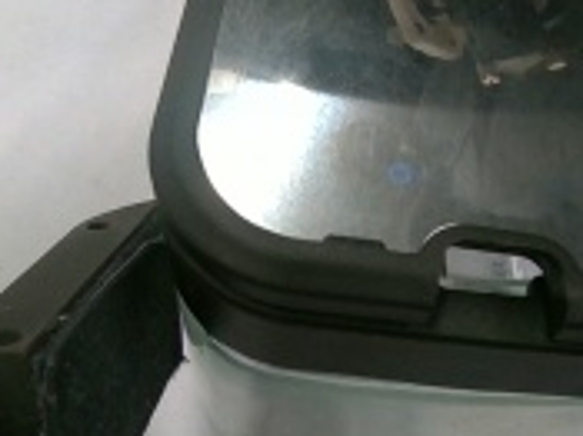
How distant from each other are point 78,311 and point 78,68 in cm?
13.6

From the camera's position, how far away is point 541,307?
76mm

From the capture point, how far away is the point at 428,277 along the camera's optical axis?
0.07 m

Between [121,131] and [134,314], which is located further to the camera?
[121,131]

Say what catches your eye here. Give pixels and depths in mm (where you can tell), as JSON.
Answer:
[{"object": "black-framed lid", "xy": [461, 104], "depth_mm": 83}, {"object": "clear container", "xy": [411, 417]}]

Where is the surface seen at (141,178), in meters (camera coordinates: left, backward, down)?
(0.036, -0.181, -0.010)

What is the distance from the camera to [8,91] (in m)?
0.19

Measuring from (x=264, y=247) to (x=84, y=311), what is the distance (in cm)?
1.9

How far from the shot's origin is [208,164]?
78 mm

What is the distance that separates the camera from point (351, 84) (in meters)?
0.08

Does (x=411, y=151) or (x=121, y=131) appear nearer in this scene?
(x=411, y=151)

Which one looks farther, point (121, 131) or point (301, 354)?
point (121, 131)

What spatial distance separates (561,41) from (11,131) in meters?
0.14

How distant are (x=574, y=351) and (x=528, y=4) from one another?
0.04 meters

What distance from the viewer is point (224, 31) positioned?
0.09m

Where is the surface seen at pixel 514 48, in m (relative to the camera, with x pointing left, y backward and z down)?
(-0.028, -0.088, -0.021)

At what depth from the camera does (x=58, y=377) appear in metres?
0.07

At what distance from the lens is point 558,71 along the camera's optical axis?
0.09 m
